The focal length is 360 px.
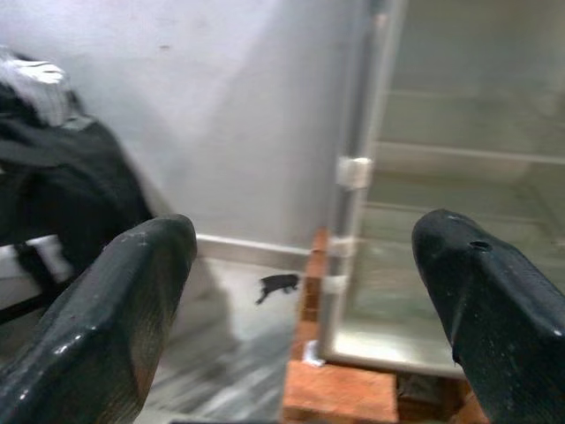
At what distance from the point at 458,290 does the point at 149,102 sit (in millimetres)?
956

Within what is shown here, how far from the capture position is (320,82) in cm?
82.6

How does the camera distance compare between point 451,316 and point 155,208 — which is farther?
point 155,208

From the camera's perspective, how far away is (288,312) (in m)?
1.03

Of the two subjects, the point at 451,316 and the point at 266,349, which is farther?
the point at 266,349

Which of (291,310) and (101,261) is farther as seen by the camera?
(291,310)

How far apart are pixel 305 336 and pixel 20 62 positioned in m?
0.83

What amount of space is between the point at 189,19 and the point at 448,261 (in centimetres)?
87.0

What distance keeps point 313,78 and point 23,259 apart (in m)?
0.81

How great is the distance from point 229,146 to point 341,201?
532 millimetres

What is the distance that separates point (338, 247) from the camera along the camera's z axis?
0.53m

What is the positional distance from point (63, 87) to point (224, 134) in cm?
36.7

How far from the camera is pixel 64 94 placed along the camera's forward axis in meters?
0.78

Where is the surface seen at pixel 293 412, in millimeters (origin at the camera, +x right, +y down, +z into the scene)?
(14, 378, 683)

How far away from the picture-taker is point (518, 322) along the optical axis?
6.1 centimetres

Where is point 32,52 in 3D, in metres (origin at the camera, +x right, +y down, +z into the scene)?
(-0.615, -0.389, 0.867)

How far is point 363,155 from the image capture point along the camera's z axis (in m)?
0.44

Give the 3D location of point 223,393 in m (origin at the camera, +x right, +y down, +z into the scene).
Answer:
(-0.148, 0.427, 0.851)

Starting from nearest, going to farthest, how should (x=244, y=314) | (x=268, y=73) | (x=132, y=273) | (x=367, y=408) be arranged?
(x=132, y=273) < (x=367, y=408) < (x=268, y=73) < (x=244, y=314)

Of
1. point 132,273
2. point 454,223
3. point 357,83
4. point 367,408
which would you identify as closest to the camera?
point 132,273

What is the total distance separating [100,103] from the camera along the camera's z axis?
3.027 feet

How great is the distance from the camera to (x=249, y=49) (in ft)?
2.66

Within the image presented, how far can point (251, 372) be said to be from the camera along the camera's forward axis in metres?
0.89
